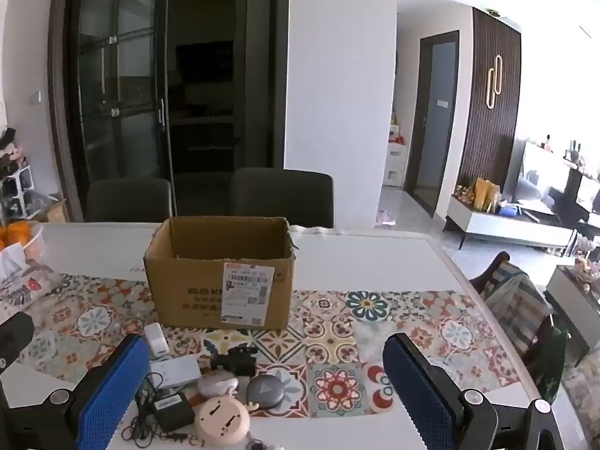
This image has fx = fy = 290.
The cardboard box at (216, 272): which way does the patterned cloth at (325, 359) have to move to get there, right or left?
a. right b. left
b
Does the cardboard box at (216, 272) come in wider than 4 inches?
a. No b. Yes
b
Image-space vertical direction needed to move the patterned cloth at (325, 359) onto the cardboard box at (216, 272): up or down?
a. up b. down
a
